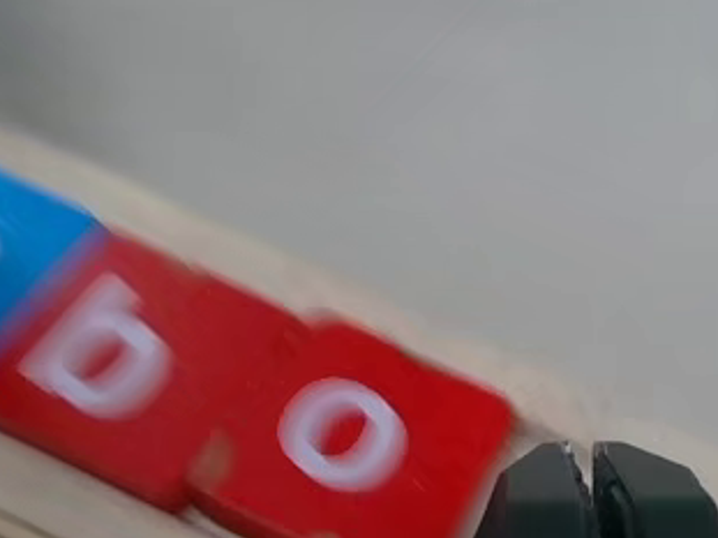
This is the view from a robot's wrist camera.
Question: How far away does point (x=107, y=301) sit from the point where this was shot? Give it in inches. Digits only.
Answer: 4.8

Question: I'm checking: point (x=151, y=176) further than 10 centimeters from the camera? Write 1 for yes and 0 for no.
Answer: 1

